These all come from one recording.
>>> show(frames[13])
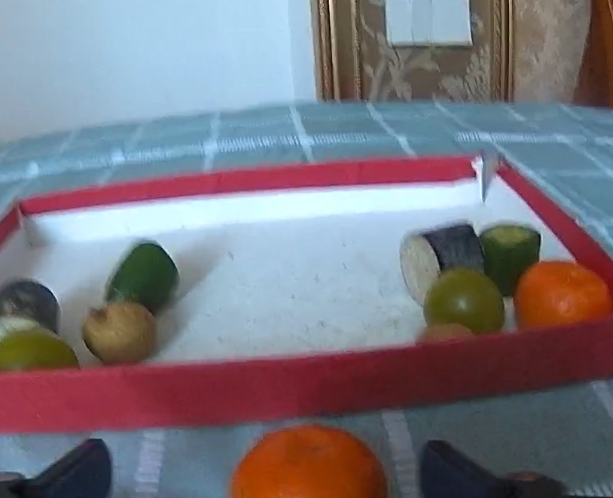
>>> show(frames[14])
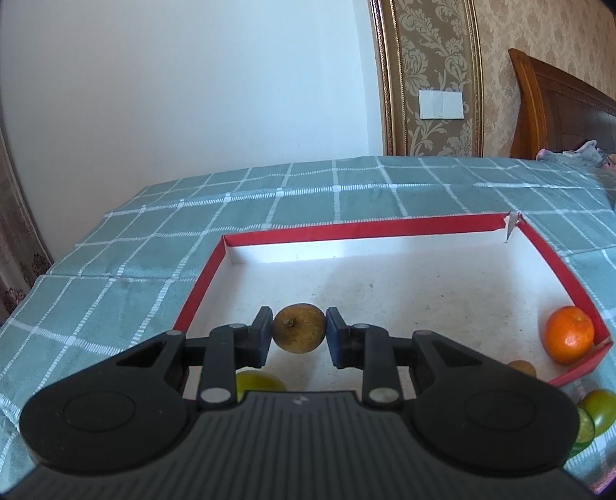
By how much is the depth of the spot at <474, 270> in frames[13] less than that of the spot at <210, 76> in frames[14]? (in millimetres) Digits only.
429
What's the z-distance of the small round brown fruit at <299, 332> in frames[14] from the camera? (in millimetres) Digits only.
132
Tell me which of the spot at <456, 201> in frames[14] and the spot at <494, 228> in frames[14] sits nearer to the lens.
spot at <494, 228> in frames[14]
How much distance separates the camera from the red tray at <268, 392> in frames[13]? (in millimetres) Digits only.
188
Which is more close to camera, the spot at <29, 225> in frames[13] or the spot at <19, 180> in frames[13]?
spot at <29, 225> in frames[13]
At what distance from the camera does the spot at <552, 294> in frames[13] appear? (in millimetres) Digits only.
218
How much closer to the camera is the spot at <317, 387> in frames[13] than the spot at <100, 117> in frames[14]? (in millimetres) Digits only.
443
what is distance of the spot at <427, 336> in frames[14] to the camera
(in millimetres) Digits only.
88
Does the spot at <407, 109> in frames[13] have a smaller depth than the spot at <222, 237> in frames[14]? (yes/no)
No
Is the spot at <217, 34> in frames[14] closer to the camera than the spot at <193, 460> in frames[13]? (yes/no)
No
